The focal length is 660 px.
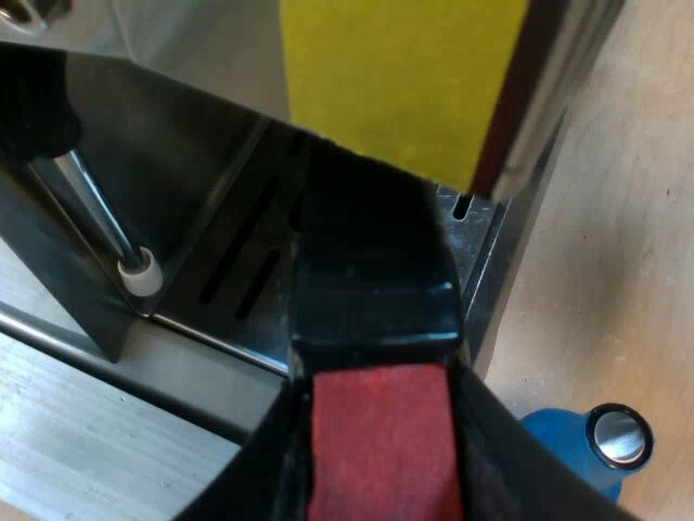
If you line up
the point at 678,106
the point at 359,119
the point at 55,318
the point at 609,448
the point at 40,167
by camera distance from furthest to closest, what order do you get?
the point at 678,106 → the point at 55,318 → the point at 609,448 → the point at 40,167 → the point at 359,119

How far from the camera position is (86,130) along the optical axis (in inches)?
7.12

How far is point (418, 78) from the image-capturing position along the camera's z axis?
0.073 meters

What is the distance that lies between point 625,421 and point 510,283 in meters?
0.081

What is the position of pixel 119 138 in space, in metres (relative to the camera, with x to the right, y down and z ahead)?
(-0.071, -0.042, 0.199)

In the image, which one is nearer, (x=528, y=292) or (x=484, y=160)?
(x=484, y=160)

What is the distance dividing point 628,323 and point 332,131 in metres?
0.285

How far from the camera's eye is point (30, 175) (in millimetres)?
164

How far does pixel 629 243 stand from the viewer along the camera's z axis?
1.151 ft

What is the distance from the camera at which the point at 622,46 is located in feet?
1.379

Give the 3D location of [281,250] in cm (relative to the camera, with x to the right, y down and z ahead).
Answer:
(-3.0, -1.1, 26.9)

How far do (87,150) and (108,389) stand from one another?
0.321ft

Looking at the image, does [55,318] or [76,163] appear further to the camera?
[55,318]

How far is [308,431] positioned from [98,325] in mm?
154

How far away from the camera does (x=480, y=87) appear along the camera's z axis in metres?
0.072

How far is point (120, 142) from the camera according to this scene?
20.0cm

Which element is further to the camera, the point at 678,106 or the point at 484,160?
the point at 678,106

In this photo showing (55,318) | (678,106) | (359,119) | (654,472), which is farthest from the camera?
(678,106)

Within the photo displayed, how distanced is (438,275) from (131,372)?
0.596 ft

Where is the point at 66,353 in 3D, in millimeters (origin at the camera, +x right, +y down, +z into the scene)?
(-108, 29, 249)

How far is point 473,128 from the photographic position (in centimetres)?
7.7

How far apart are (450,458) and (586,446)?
0.163 metres

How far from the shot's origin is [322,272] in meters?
0.096
